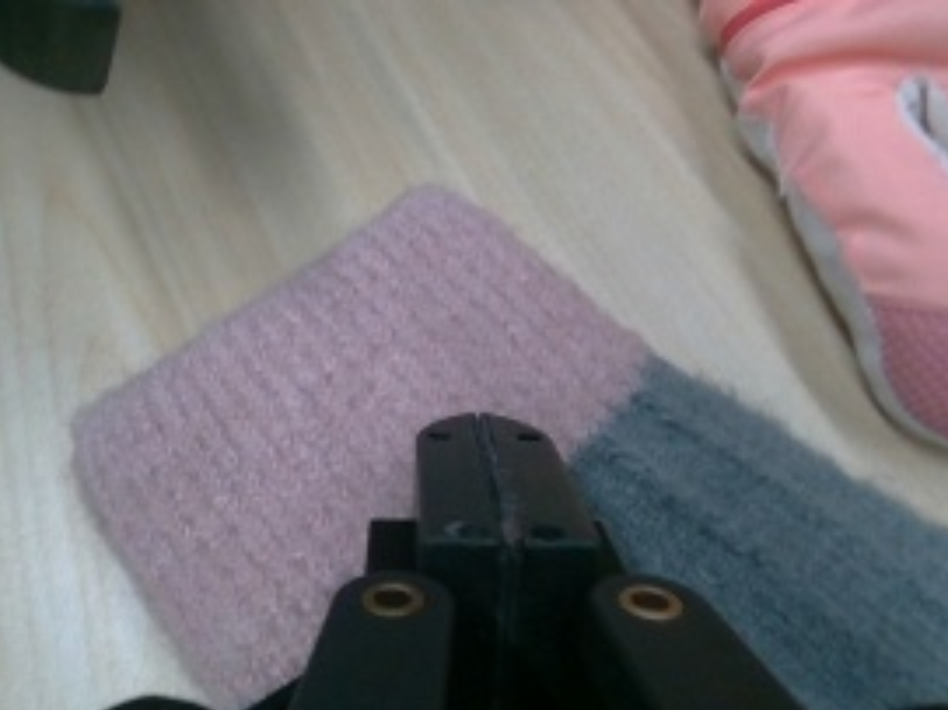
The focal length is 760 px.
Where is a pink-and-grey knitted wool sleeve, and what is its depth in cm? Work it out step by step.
Location: (362, 421)
Opposite edges: (137, 583), (540, 258)
Apparent size = sqrt((540 - 137)^2 + (583 - 258)^2) = 518 px
Real size ≈ 9.1 cm
Distance = focal length * real size / apparent size = 760 * 9.1 / 518 = 13.4 cm
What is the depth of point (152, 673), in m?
0.118
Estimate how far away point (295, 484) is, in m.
0.128
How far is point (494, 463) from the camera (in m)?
0.089
